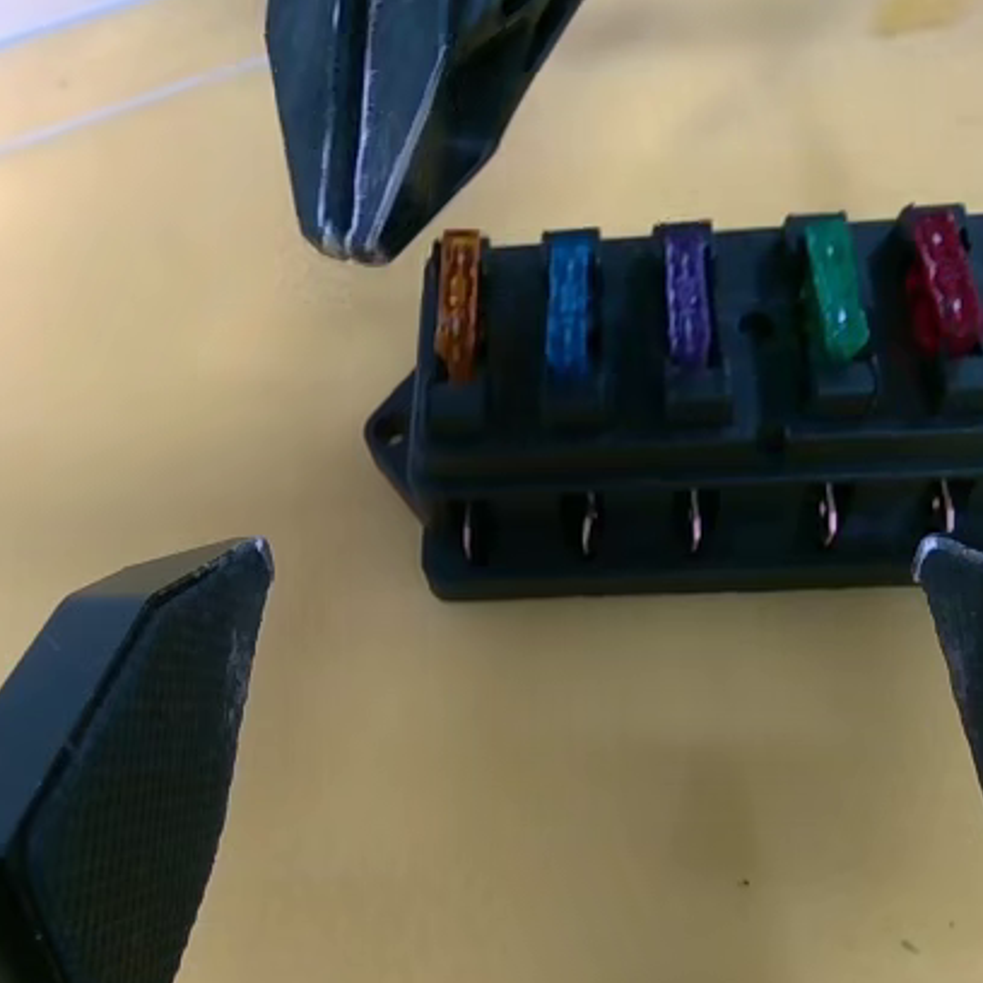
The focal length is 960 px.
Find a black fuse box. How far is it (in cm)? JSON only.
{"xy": [777, 466], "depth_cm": 11.7}
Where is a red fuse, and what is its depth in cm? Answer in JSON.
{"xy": [943, 290], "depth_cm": 11.2}
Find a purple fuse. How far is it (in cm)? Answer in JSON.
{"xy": [685, 242], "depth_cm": 12.1}
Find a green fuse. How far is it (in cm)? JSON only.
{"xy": [834, 314], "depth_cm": 11.3}
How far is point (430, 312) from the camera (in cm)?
12.6
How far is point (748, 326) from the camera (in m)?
0.12
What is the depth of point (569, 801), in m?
0.12
